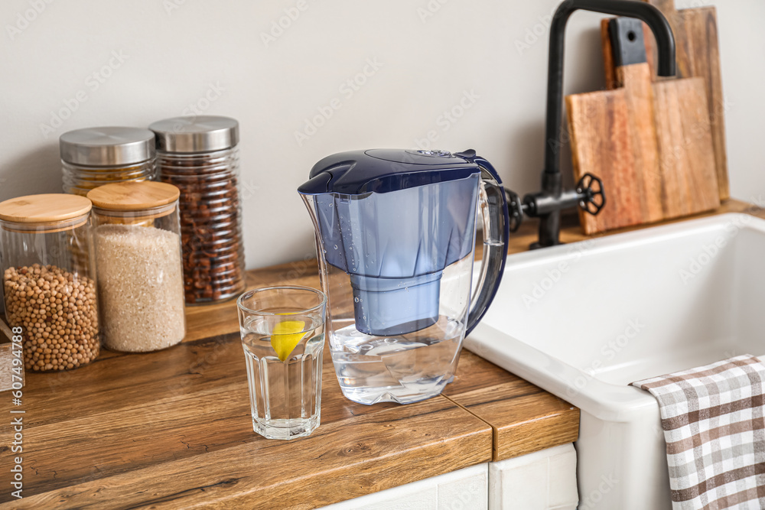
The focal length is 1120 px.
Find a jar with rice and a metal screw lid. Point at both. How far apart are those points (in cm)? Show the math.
Jar with rice: pixel (138, 265), depth ≈ 124.5 cm
Metal screw lid: pixel (107, 146), depth ≈ 127.1 cm
Gap in the image plane ≈ 14.1 cm
Depth gap = 127.1 - 124.5 = 2.6 cm
Straight-line distance = √(gap in the image plane² + depth gap²) = √(14.1² + 2.6²) = 14.3 cm
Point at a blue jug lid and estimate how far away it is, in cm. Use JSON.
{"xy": [386, 170], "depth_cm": 109.8}
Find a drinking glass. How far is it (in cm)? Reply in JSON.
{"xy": [284, 358], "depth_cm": 108.7}
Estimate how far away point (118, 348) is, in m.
1.275
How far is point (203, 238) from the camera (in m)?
1.374
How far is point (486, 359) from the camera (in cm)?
125.5
